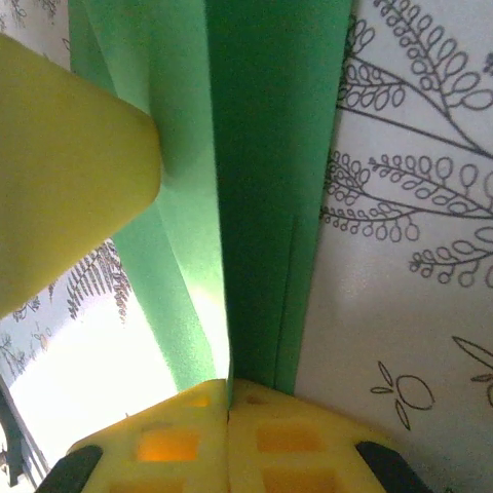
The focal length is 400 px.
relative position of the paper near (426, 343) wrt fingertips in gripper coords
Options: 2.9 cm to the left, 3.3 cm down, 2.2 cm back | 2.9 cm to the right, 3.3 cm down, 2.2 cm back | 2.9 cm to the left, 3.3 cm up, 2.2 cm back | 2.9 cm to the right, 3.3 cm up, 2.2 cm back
2.9 cm to the right, 3.3 cm up, 2.2 cm back
